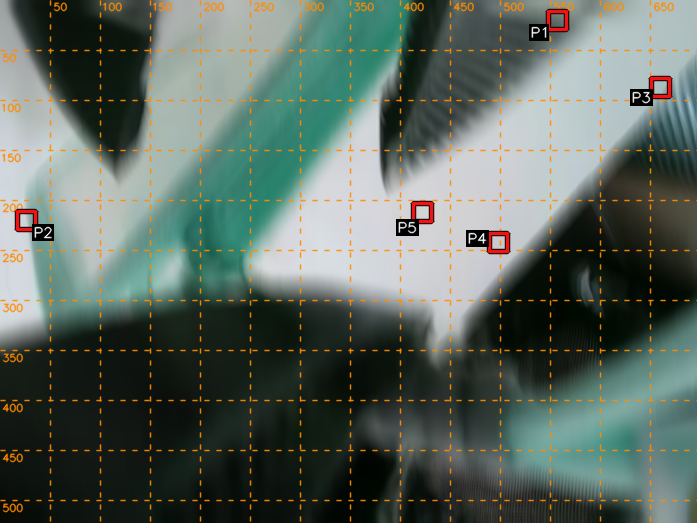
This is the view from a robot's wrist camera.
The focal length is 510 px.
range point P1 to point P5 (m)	0.384
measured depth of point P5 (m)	0.463
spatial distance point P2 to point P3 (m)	0.639
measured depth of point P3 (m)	0.582
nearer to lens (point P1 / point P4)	point P1
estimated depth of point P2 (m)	0.296
